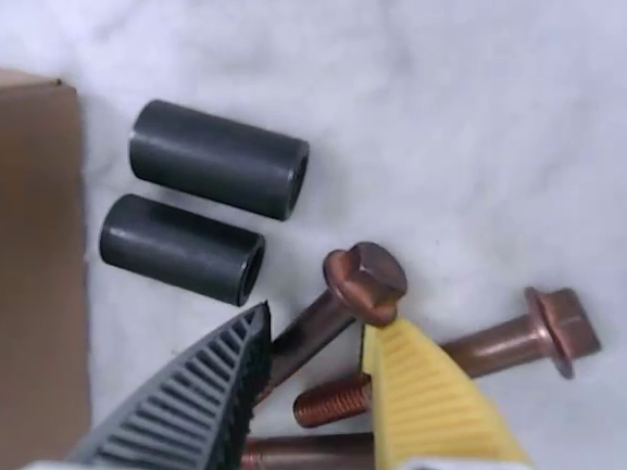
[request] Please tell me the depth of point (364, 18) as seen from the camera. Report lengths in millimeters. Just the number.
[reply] 119
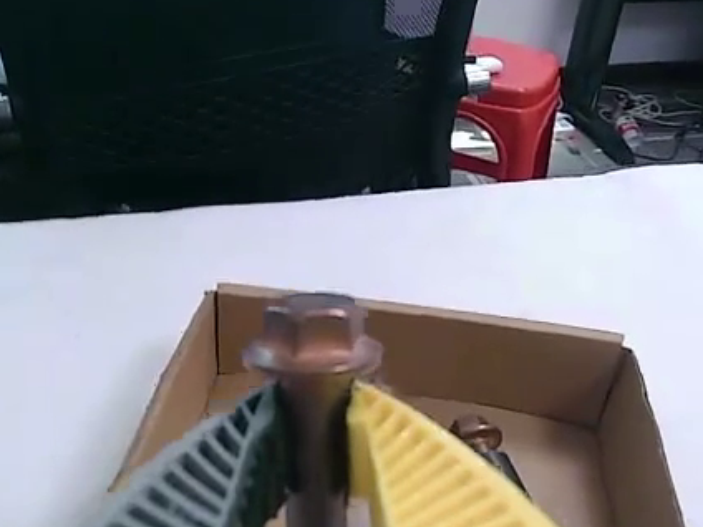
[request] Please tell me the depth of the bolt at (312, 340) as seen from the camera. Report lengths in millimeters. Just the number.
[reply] 118
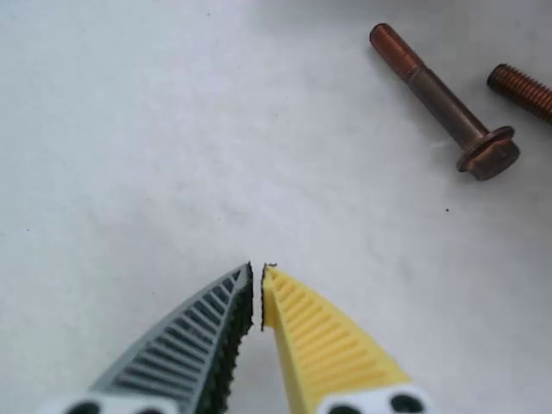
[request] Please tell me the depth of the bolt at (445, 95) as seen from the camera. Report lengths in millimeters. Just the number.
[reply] 154
